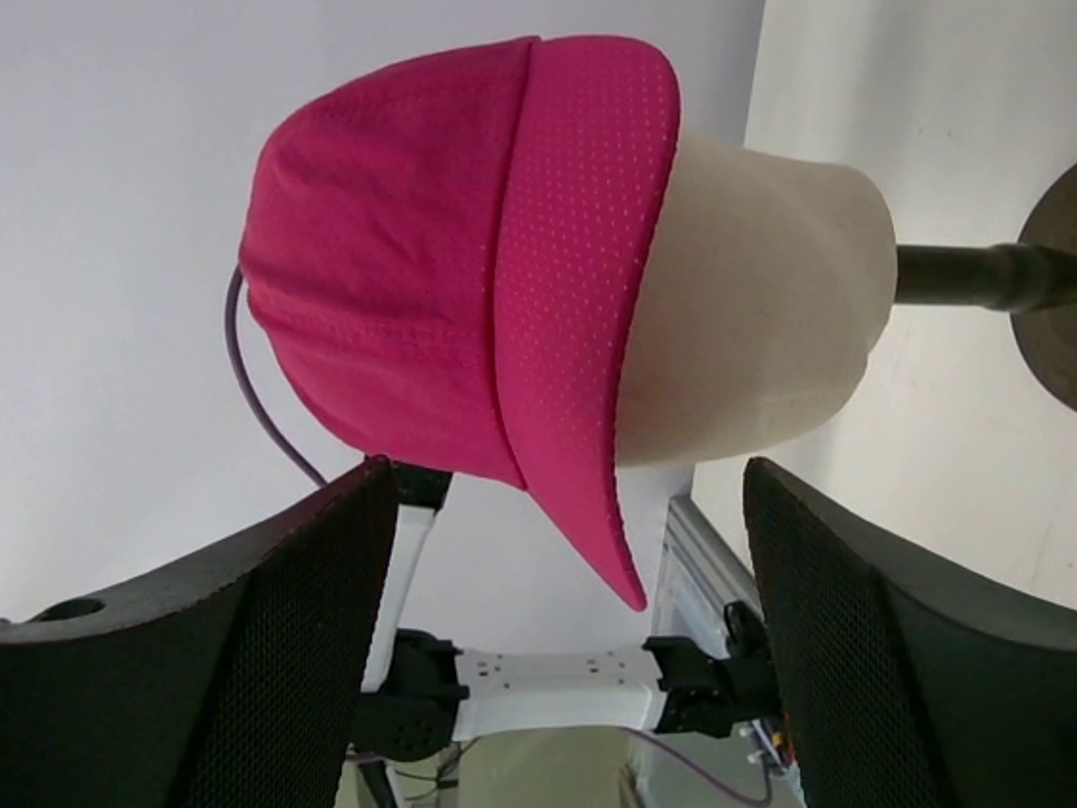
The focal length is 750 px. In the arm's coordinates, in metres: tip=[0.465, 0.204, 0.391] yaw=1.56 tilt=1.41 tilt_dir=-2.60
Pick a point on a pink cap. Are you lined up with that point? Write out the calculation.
Pink cap: at (453, 214)
Spot straight below the gripper: right of the picture
Offset right in the picture ~ -0.059 m
Offset up in the picture ~ 0.067 m
Picture right, in the arm's axes = (cos(yaw), sin(yaw)) = (cos(1.56), sin(1.56)) = (0.011, 1.000)
Picture up, in the arm's axes = (-sin(yaw), cos(yaw)) = (-1.000, 0.011)
Move = offset right * picture right + offset up * picture up = -0.059 * (0.011, 1.000) + 0.067 * (-1.000, 0.011) = (-0.068, -0.058) m
Target = tip + move = (0.465, 0.204) + (-0.068, -0.058) = (0.397, 0.146) m
Length of the move = sqrt((-0.068)**2 + (-0.058)**2) = 0.089 m
Lined up (within 0.02 m)? 0.089 >= 0.02, so no
